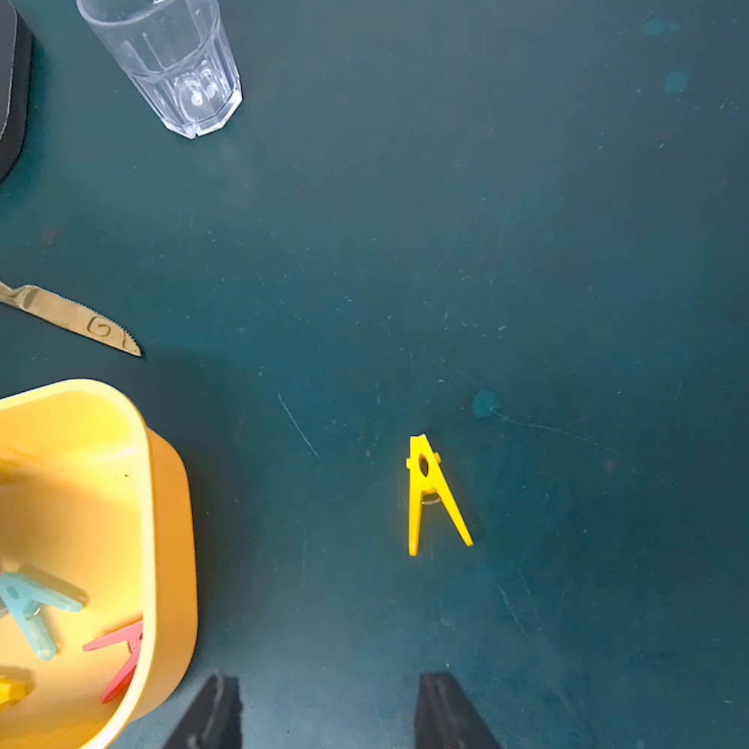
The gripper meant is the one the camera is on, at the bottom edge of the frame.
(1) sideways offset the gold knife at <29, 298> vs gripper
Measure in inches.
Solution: Left 8.5 inches.
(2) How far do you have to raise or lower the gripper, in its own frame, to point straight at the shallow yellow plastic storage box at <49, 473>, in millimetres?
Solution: Down 80 millimetres.
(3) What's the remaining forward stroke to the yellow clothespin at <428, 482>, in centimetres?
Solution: Approximately 15.8 centimetres.
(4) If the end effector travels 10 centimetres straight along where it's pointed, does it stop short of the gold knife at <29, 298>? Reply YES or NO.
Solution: YES.
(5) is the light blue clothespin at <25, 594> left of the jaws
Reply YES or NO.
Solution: YES.
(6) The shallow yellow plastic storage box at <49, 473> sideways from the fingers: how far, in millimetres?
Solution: Left 171 millimetres.
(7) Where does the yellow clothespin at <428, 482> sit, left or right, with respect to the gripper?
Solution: Right.
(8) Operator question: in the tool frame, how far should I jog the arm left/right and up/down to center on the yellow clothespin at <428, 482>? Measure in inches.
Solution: Right 2.2 inches, then down 2.0 inches.
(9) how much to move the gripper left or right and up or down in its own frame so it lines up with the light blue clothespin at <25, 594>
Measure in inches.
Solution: Left 6.7 inches, then down 4.9 inches.
